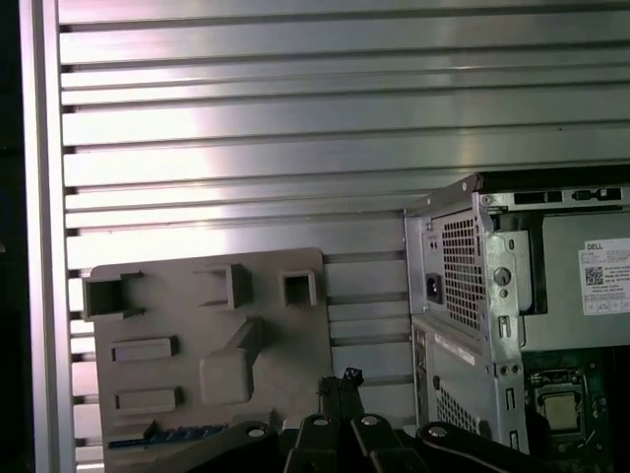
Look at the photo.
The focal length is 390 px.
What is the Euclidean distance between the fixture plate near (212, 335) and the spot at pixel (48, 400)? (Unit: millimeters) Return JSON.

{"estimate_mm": 170}

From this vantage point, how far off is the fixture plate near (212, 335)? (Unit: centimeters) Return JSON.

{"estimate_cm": 36.3}

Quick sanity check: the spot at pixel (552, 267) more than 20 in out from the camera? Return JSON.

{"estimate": false}

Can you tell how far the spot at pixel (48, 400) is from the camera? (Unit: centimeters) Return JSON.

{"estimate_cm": 36.7}

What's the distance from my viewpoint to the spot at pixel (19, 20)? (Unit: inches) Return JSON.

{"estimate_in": 15.9}

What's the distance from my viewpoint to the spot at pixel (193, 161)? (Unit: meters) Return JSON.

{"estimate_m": 0.375}

